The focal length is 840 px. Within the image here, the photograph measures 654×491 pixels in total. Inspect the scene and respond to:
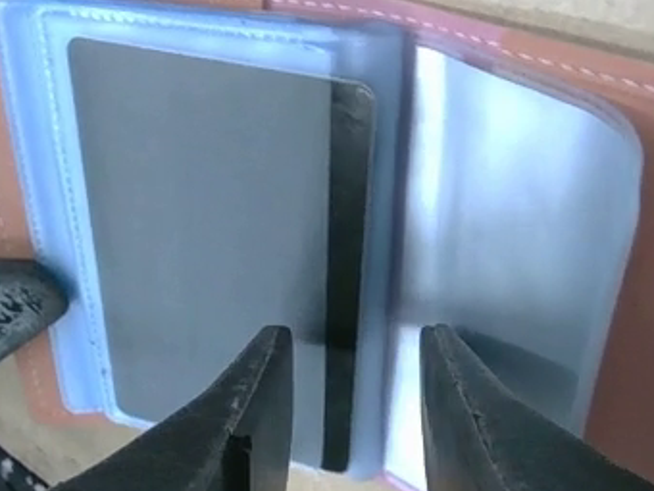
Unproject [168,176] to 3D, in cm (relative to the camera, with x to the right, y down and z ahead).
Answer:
(-2.8, -1.2, 14.9)

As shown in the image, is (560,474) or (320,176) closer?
(560,474)

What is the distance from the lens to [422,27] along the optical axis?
12.9cm

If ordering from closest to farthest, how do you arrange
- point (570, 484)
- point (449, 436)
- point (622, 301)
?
point (570, 484) < point (449, 436) < point (622, 301)

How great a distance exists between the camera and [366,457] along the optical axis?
0.168 meters

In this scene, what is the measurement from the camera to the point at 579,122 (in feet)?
0.380

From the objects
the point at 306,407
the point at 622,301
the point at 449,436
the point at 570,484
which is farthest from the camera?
the point at 306,407

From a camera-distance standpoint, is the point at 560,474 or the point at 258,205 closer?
the point at 560,474

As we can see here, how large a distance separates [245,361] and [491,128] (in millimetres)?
51

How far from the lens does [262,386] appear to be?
4.43 inches

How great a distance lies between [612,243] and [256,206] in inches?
2.34

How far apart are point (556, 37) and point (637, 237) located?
3.1 cm

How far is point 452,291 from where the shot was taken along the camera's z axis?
0.142 metres

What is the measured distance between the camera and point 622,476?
7.9cm

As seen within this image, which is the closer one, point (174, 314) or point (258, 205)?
point (258, 205)

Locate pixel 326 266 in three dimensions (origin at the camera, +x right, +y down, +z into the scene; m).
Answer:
(0.000, 0.004, 0.146)

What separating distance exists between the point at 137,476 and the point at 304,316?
2.87 inches

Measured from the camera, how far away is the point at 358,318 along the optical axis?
0.148 m

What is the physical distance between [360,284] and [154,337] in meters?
0.050

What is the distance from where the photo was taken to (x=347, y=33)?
125 mm

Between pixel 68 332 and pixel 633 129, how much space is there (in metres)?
0.122

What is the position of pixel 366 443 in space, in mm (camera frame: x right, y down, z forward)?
(8, 39, 166)

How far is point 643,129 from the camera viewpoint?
11.4 centimetres
